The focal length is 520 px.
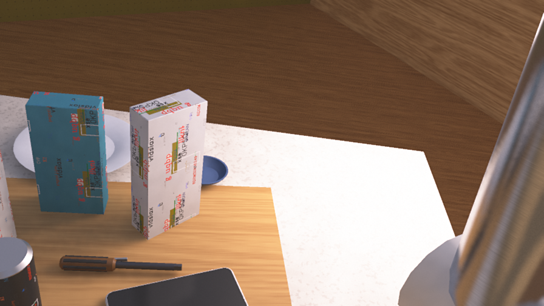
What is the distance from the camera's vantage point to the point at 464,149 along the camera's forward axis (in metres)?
2.531

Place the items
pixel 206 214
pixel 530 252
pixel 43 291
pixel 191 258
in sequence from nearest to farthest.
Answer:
pixel 530 252 < pixel 43 291 < pixel 191 258 < pixel 206 214

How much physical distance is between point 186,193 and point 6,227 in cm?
22.4

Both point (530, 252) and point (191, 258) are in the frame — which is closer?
point (530, 252)

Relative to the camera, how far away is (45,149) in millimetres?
663

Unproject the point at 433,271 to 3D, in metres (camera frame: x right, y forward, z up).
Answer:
(0.127, 0.409, -0.093)

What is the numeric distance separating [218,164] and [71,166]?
0.243 metres

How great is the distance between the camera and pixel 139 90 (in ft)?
8.463

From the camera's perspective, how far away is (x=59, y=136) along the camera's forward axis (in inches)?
25.74

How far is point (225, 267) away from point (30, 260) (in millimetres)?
262

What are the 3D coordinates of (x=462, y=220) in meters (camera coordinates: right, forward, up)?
(0.760, 2.065, -0.269)

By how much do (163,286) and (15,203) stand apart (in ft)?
0.858

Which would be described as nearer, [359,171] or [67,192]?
[67,192]

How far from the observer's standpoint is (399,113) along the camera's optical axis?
2749mm

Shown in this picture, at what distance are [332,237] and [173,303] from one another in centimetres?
25.8

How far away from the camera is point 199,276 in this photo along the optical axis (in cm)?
65.2

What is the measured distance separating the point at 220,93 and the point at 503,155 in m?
2.403

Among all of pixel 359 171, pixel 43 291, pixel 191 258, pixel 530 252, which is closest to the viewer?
pixel 530 252

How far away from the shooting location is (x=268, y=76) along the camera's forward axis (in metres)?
2.903

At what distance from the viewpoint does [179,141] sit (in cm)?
65.2

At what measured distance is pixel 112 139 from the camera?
2.877 ft

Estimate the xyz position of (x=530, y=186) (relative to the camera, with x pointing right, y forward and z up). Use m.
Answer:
(0.150, 0.300, -0.020)

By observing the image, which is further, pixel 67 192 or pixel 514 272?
pixel 67 192
